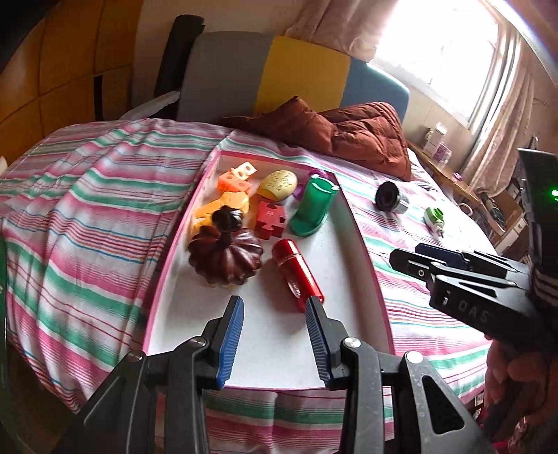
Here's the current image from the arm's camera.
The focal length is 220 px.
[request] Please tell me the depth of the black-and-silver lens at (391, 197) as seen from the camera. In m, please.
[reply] 0.339 m
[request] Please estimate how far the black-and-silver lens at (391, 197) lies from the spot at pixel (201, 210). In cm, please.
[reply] 31.8 cm
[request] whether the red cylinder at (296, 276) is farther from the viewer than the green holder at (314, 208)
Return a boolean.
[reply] False
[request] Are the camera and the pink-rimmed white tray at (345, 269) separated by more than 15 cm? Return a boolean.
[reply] True
